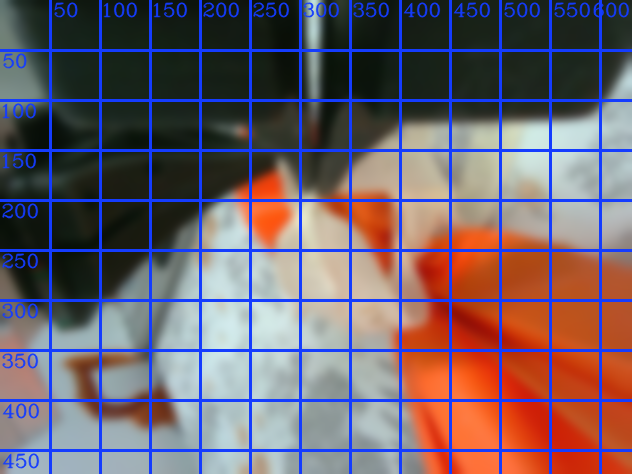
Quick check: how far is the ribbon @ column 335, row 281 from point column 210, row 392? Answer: 39.9 cm
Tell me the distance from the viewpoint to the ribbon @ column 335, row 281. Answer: 14.4 cm
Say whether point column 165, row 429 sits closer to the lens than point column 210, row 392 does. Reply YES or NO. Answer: NO
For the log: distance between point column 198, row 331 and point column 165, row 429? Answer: 23.7 cm
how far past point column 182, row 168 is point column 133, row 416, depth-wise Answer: 43.3 cm
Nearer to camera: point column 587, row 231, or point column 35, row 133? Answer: point column 35, row 133
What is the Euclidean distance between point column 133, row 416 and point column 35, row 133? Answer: 58.1 cm
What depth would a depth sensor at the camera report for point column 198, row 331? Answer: 48.7 cm
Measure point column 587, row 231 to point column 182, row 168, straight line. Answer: 18.8 cm
